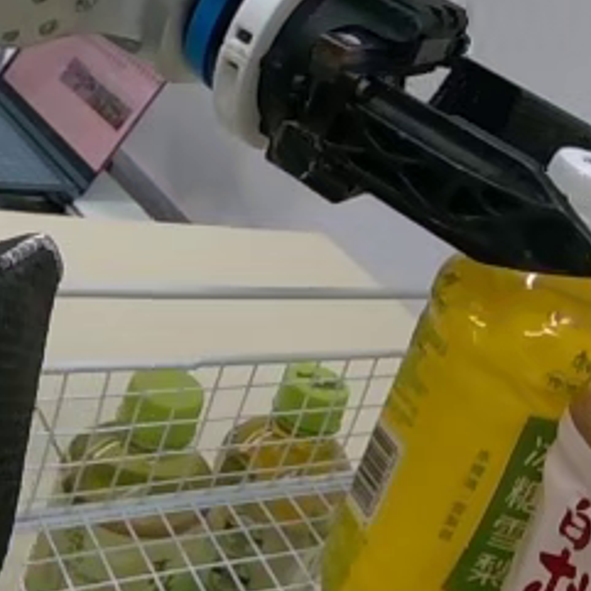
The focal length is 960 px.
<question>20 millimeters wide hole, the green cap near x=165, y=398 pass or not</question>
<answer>no</answer>
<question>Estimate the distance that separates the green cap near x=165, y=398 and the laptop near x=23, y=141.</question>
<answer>87.5 centimeters</answer>
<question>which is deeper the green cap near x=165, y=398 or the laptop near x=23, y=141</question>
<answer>the laptop</answer>
